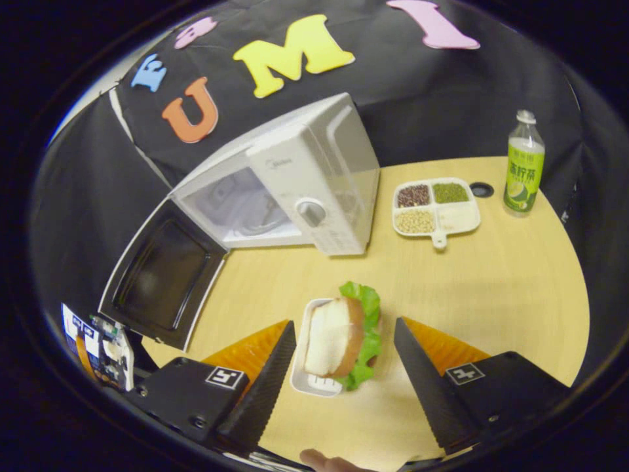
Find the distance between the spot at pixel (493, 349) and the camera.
About 145 millimetres.
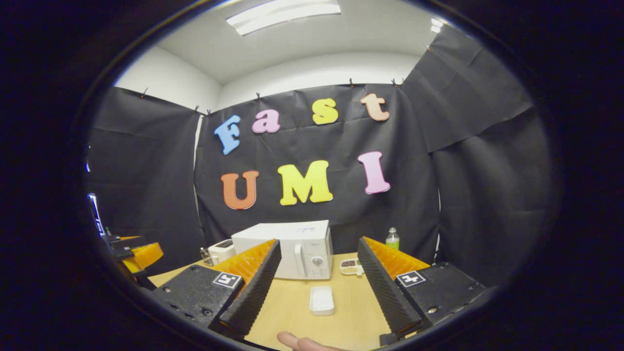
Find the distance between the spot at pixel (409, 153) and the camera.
About 895 millimetres.
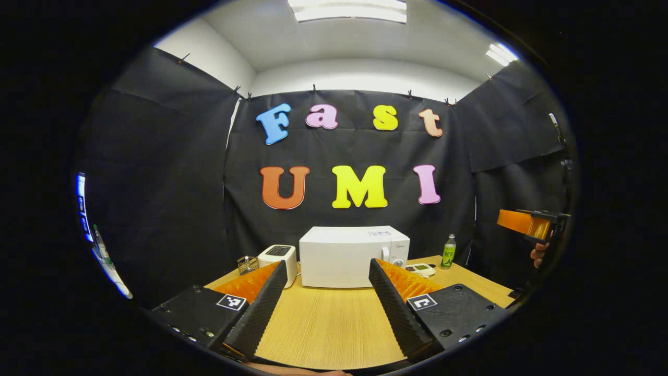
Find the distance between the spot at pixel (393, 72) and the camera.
About 1135 millimetres.
